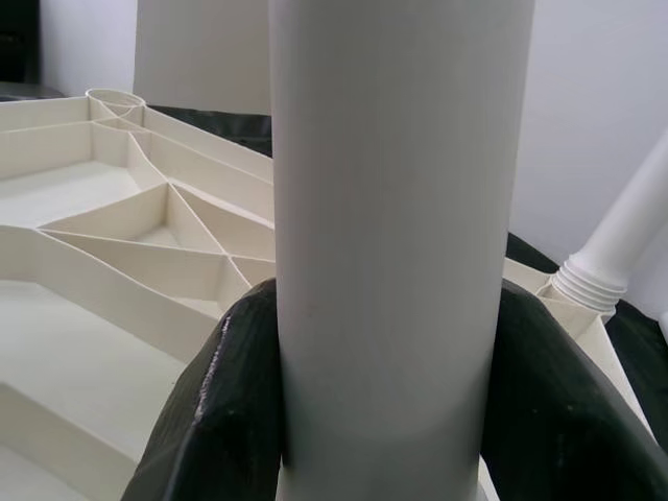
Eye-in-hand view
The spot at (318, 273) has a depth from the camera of 6.0 cm.
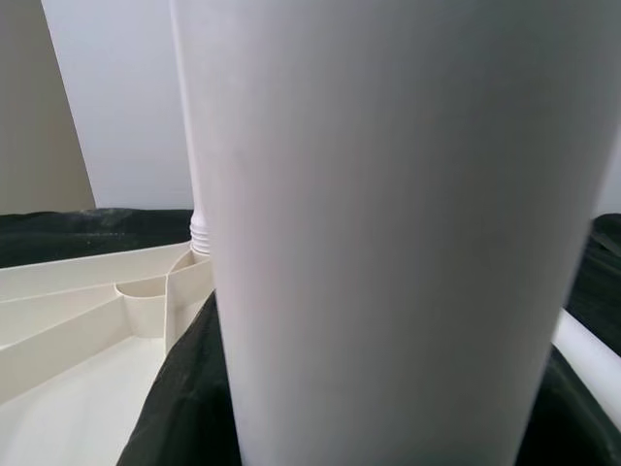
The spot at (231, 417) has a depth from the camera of 6.4 cm.
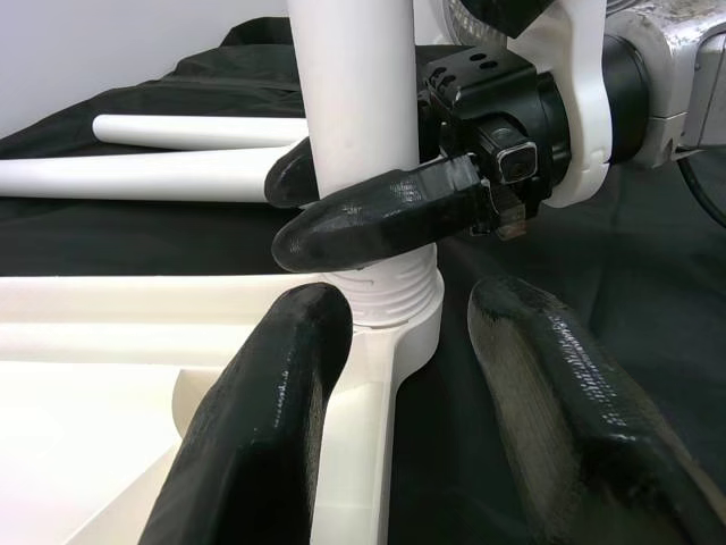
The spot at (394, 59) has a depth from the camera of 13.8 cm.
